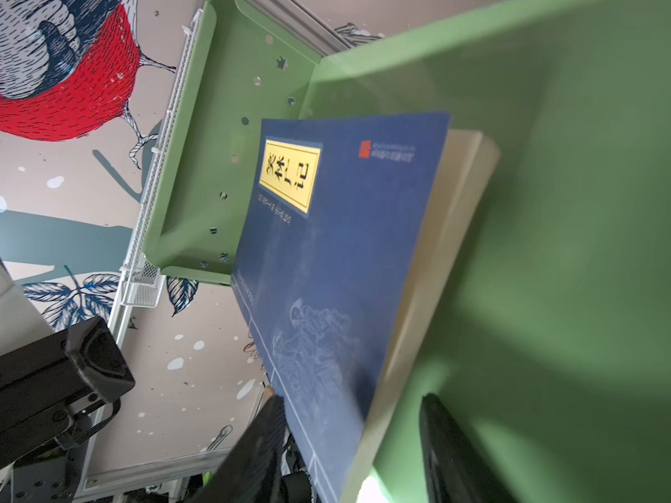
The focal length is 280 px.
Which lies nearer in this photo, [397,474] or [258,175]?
[397,474]

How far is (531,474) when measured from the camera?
72 mm

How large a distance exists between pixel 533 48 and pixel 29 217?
2.274 feet

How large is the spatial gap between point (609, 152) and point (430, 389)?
8.3 cm

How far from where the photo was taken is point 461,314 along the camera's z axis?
0.307 ft

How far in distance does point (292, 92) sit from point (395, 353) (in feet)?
0.738

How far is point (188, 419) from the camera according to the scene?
75.9cm

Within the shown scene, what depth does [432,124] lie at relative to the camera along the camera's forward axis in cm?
7.7

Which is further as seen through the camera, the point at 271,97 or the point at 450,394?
the point at 271,97

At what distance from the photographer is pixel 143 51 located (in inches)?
18.97

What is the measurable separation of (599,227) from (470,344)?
0.047 m

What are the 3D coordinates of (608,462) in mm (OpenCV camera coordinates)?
(61, 44, 60)

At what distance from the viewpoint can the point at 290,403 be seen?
135mm

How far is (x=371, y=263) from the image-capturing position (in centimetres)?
9.5

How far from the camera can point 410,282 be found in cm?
8.6

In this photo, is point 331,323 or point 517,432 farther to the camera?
point 331,323

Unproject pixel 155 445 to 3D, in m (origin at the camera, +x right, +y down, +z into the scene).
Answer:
(-0.444, 0.451, 0.741)

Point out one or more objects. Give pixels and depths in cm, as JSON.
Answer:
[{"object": "top book", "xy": [344, 239], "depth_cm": 11.1}]
